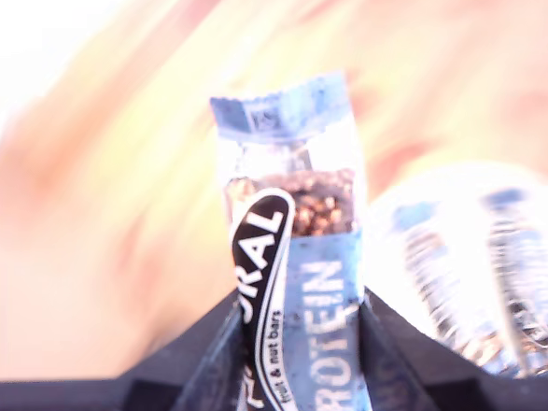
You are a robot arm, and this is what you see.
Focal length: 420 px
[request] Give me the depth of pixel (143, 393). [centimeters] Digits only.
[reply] 6.2
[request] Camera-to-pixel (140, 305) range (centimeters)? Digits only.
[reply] 42.4
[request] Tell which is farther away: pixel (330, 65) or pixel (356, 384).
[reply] pixel (330, 65)
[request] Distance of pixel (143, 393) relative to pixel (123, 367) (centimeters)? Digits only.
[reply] 38.2
